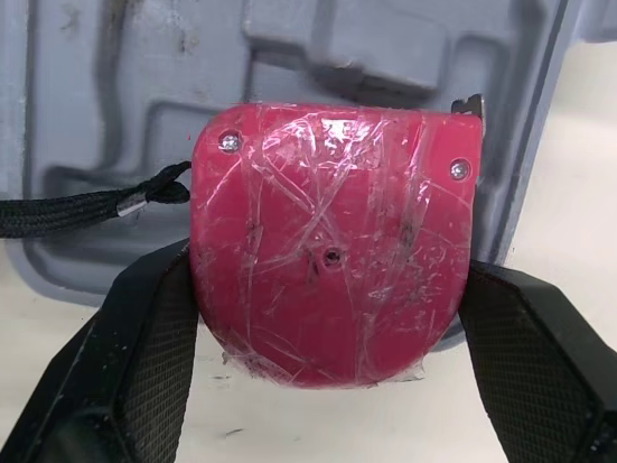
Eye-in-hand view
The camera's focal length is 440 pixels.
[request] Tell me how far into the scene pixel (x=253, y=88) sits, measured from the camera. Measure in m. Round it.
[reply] 0.11
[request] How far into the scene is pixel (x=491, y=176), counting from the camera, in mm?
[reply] 112
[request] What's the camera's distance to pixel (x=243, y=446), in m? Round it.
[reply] 0.13
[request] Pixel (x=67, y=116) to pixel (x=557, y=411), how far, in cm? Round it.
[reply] 11
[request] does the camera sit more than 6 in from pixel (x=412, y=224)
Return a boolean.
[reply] false
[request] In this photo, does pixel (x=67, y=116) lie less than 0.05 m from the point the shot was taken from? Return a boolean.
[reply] false
